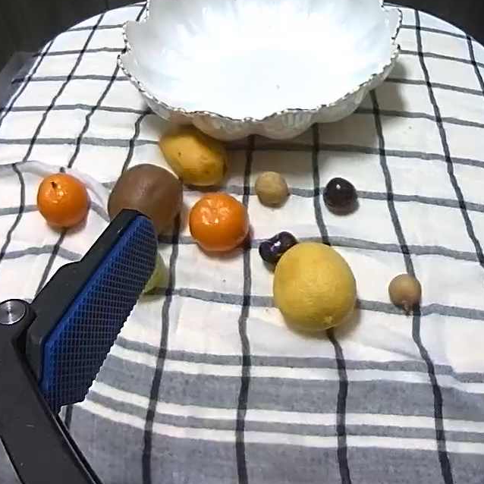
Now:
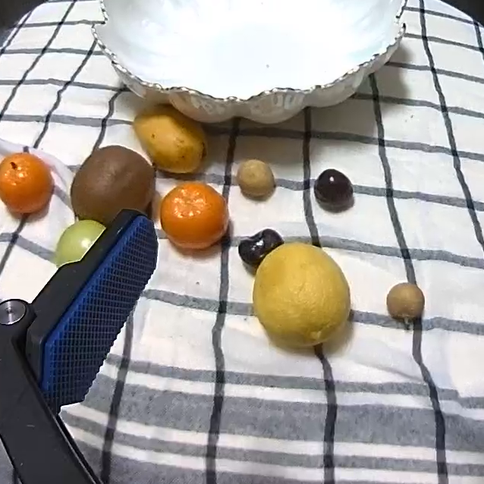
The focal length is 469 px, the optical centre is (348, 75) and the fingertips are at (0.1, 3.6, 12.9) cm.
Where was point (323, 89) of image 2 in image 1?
[328, 107]
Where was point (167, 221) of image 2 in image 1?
[195, 228]
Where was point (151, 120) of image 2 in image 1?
[176, 139]
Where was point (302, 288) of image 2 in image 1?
[315, 280]
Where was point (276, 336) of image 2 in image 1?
[294, 322]
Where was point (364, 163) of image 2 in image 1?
[367, 171]
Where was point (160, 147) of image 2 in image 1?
[185, 164]
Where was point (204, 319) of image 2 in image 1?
[231, 312]
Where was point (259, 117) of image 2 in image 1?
[273, 134]
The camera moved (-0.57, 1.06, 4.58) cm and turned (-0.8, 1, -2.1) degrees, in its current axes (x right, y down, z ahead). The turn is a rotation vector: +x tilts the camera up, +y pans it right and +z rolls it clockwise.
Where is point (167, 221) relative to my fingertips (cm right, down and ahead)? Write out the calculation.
Same point in image 1: (195, 228)
Lens distortion: too large to triangulate
Depth by eye ≈ 27.9 cm
Right of the camera ≈ -11.8 cm
Down from the camera ≈ 9.5 cm
From the fingertips = (right, down, depth) - fingertips = (-11.8, 9.5, 27.9) - (0.1, 3.6, 12.9) = (-11.9, 5.9, 15.0) cm
Would closing now pinch that exact spot? no
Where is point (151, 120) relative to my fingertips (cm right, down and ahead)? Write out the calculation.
Same point in image 1: (176, 139)
Lens distortion: too large to triangulate
Depth by eye ≈ 33.7 cm
Right of the camera ≈ -15.1 cm
Down from the camera ≈ 3.4 cm
From the fingertips = (right, down, depth) - fingertips = (-15.1, 3.4, 33.7) - (0.1, 3.6, 12.9) = (-15.2, -0.2, 20.8) cm
Would closing now pinch that exact spot? no
